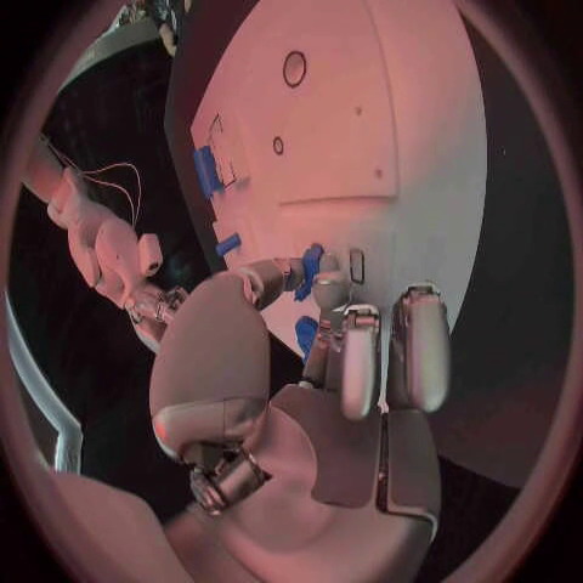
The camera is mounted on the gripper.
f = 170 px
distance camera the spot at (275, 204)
That's 6.2 in.

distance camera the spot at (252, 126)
That's 5.0 in.

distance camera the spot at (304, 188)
That's 4.7 in.

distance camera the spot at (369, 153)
That's 3.0 in.

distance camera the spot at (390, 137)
That's 2.6 in.

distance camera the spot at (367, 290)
That's 4.9 in.

